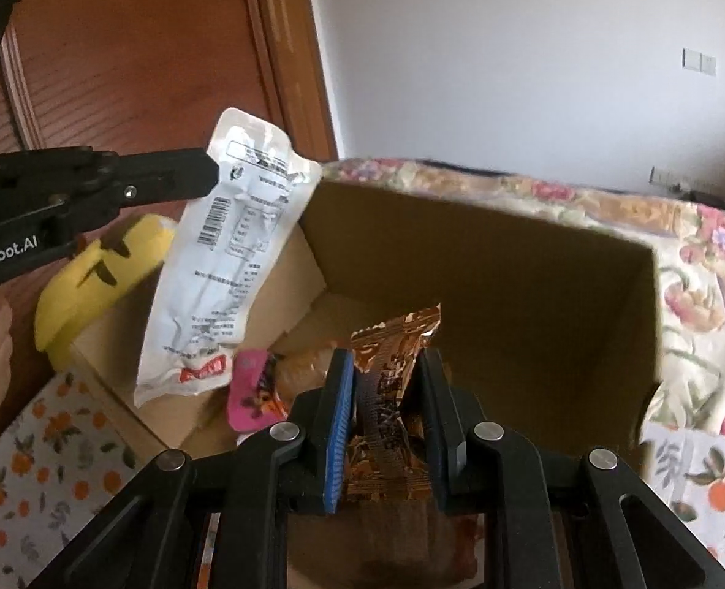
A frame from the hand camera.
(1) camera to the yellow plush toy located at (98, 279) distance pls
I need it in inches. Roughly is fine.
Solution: 23 inches.
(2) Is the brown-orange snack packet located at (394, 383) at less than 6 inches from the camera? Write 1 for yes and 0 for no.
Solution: 1
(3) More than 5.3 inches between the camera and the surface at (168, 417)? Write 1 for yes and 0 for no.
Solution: 1
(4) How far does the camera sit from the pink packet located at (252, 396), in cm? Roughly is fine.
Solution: 27 centimetres.
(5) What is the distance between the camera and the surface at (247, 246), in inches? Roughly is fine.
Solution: 7 inches.
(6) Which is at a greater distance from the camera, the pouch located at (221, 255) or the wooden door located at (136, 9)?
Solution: The wooden door.
